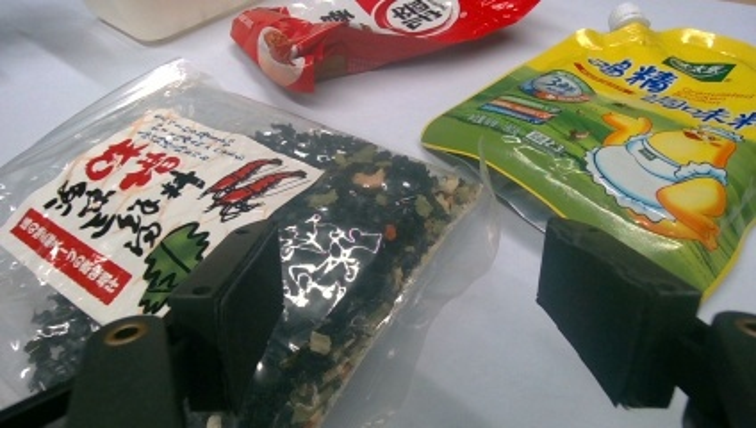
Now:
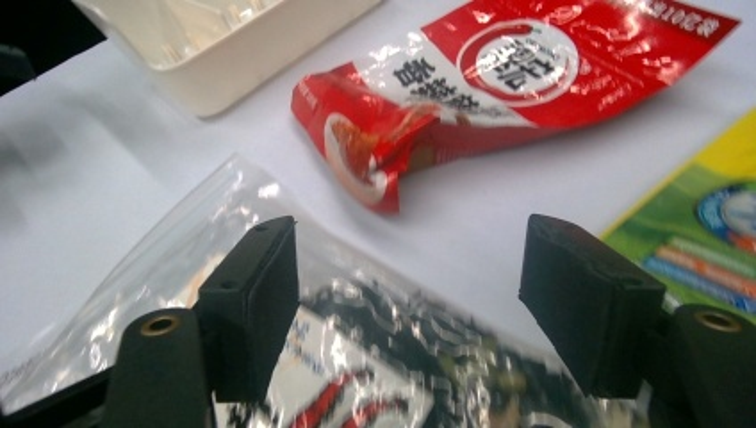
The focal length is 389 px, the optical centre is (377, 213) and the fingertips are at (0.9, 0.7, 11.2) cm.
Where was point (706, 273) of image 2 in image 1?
[517, 109]
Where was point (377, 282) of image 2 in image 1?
[292, 124]
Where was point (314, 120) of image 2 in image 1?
[250, 37]
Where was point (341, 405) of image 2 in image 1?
[256, 174]
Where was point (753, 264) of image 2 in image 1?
[545, 104]
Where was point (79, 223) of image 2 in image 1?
[11, 112]
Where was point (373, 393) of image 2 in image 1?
[281, 170]
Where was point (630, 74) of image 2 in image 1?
[489, 15]
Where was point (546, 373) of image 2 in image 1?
[407, 161]
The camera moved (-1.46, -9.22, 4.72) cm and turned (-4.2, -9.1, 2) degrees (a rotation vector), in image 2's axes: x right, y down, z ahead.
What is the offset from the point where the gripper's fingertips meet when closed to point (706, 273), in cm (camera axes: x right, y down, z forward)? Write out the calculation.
Same point in image 1: (517, 109)
Lens distortion: small
Corrected for the turn = (517, 109) rotated by (4.2, 9.1, -2) degrees = (591, 62)
Disparity in y = 62 - 273 = -211 px
Pixels from centre = 62 - 213 = -151 px
Depth = (focal length * move down - pixels from centre * move ahead) / disparity = (389 * (-9.22) - (-151) * 4.72) / (-211) = (-3586.58 - (-712.72)) / (-211) = -2873.86 / (-211) = 13.6 cm
Right of the camera: about 11.7 cm
Down from the camera: about 2.1 cm
From the fingertips = (right, down, depth) - fingertips = (11.7, 2.1, 13.6) - (0.9, 0.7, 11.2) = (10.8, 1.4, 2.4) cm
Is that point where the fingertips would close? no
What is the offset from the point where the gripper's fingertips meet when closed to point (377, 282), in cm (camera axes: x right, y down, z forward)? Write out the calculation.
Same point in image 1: (292, 124)
Lens distortion: small
Corrected for the turn = (292, 124) rotated by (4.2, 9.1, -2) degrees = (351, 98)
Disparity in y = 98 - 282 = -184 px
Pixels from centre = 98 - 213 = -115 px
Depth = (focal length * move down - pixels from centre * move ahead) / disparity = (389 * (-9.22) - (-115) * 4.72) / (-184) = (-3586.58 - (-542.8)) / (-184) = -3043.78 / (-184) = 16.5 cm
Right of the camera = (x - centre x) * depth / focal length = (377 - 377) * 16.5 / 389 = 0.0 cm
Down from the camera = (y - centre y) * depth / focal length = (282 - 213) * 16.5 / 389 = 2.9 cm
From the fingertips = (right, down, depth) - fingertips = (0.0, 2.9, 16.5) - (0.9, 0.7, 11.2) = (-0.9, 2.2, 5.3) cm
Is that point where the fingertips would close? no
